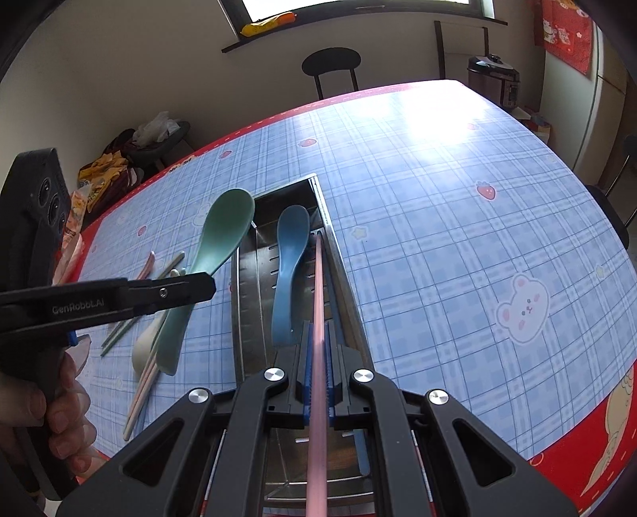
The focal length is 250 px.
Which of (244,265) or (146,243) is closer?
(244,265)

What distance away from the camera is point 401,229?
229 millimetres

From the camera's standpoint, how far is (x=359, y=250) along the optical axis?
23.1cm

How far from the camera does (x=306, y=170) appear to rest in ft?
1.046

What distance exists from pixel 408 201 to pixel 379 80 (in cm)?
115.1

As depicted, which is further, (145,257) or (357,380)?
(145,257)

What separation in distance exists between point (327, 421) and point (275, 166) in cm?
34.7

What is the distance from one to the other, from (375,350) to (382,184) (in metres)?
0.185

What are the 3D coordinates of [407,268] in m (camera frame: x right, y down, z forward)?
(0.081, 0.003, 0.207)

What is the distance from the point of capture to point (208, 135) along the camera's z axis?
3.500 ft

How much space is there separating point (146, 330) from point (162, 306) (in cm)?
18.0

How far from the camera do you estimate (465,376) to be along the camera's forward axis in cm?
14.6

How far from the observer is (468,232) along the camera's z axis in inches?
8.09

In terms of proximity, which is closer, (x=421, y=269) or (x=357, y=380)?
(x=357, y=380)

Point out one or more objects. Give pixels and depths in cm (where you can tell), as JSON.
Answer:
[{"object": "black chair", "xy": [333, 68], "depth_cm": 76.5}, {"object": "rice cooker", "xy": [496, 80]}, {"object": "tray", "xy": [247, 302], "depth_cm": 21.0}, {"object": "blue spoon", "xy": [291, 259], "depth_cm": 22.1}, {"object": "pink chopstick", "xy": [319, 278]}, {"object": "blue checked tablecloth", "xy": [458, 239], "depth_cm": 20.6}]

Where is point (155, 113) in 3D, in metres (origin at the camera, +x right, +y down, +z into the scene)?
(-0.838, -0.779, 0.878)

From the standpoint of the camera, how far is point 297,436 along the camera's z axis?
0.157 meters

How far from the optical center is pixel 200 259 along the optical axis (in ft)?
0.536
